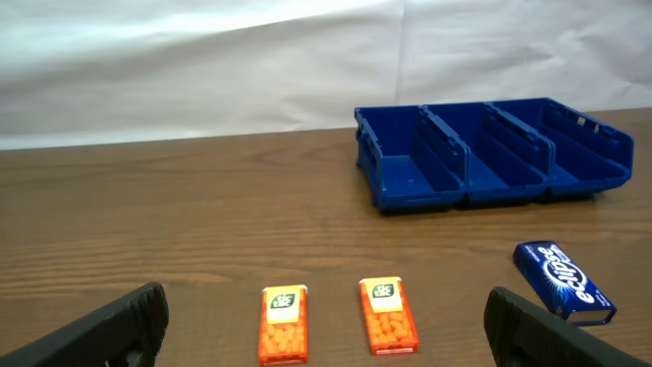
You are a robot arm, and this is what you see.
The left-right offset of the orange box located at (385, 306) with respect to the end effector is 47mm right.
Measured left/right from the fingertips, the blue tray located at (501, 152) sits 225mm right.
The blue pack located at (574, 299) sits 263mm from the gripper's fingertips.
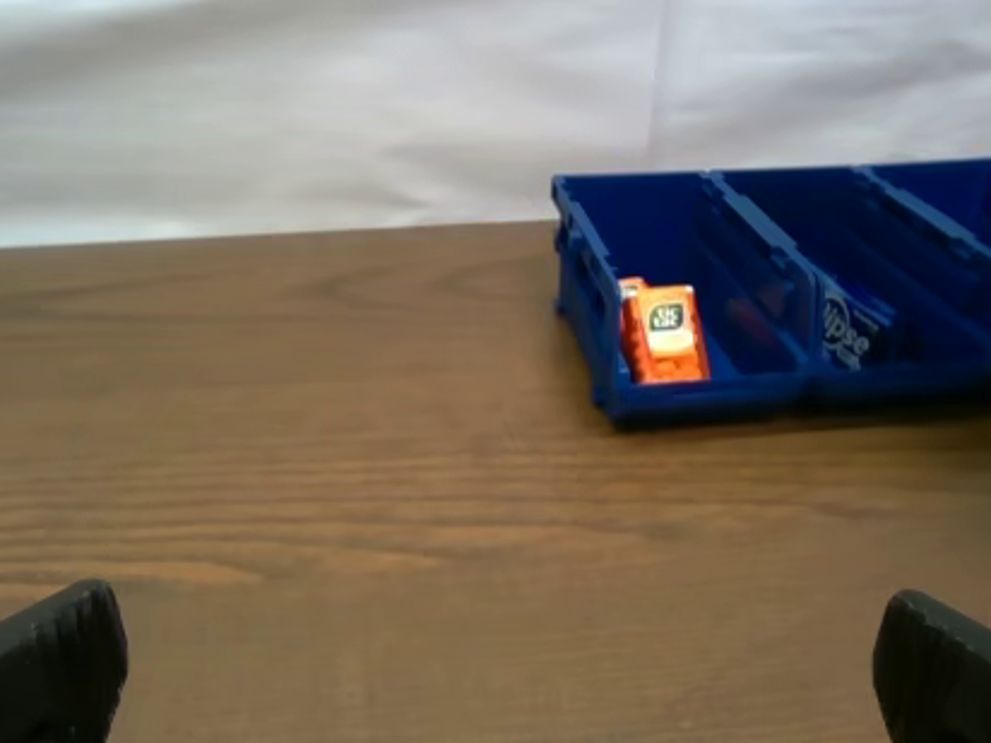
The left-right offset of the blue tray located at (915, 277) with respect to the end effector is 220mm right.
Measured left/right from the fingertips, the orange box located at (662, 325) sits 73mm right.
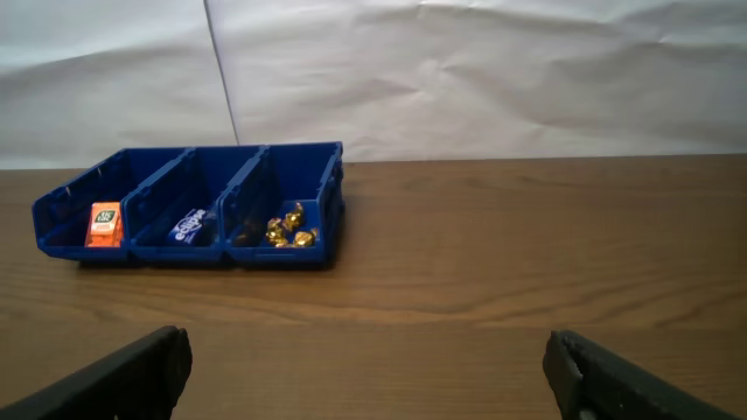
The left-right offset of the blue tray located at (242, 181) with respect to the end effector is 139mm left.
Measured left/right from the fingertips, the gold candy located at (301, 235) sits 82mm left.
